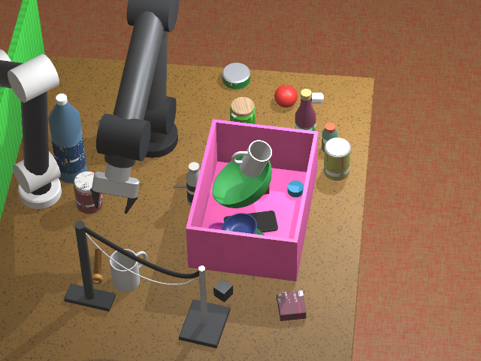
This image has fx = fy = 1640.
11 metres — is the block seen at column 222, row 290 closer than that to the camera? True or false? true
Where along the depth axis is the can seen at column 236, row 76, counting from the camera? Measure in metres. Just the number. 4.9
Quick one: depth of the cap seen at column 295, row 189? Measure in metres. Just the number. 4.7
What distance is the surface at column 231, row 244 from the camera at? Measure in metres. Just the number. 4.4
how far is the block seen at column 222, row 290 from the can seen at column 236, row 76 in real life
Measure in metres. Just the number. 0.8
Say how far the cap seen at column 295, row 189 is from the jar seen at column 86, row 193. Measure in metres. Just the number. 0.6
Distance of the jar seen at column 86, row 193 from the lens? Measure in metres. Just the number. 4.6
Determine the distance from the surface at column 273, row 302 to the surface at column 50, row 74. Measure in metres. Just the number. 0.9
